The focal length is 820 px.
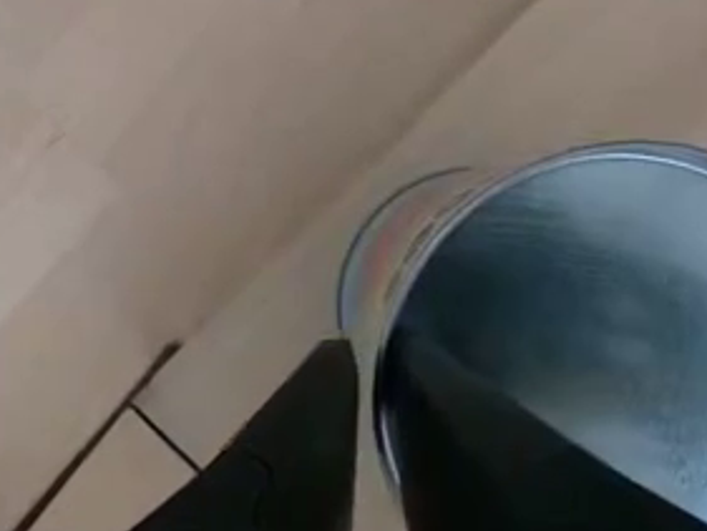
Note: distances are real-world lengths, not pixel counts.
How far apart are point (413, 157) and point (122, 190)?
0.094 m

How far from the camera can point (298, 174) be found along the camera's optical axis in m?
0.248

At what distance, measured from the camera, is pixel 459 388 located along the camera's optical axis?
90mm

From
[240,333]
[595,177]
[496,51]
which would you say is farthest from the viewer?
[240,333]

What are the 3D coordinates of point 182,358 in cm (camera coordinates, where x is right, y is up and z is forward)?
(-5.2, -2.8, 24.4)

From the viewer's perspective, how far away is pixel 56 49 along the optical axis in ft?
0.777

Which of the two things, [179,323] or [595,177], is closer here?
[595,177]

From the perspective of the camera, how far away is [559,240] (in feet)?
0.359

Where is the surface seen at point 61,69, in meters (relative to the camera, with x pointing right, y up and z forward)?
(-0.088, 0.059, 0.238)

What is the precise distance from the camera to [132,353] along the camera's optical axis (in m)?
0.248

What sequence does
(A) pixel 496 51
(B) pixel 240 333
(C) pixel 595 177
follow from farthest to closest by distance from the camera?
(B) pixel 240 333 → (A) pixel 496 51 → (C) pixel 595 177

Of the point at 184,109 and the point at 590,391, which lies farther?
the point at 184,109

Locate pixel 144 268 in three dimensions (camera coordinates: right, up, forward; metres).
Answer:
(-0.064, -0.001, 0.246)

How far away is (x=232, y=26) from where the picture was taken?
0.241 m

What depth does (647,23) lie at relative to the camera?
0.206m

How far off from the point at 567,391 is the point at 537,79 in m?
0.115

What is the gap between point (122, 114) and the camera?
241 millimetres

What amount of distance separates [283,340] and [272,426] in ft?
0.514

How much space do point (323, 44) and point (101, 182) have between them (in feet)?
0.260

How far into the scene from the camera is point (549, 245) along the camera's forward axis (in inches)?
4.32

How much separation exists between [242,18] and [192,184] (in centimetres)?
5.2
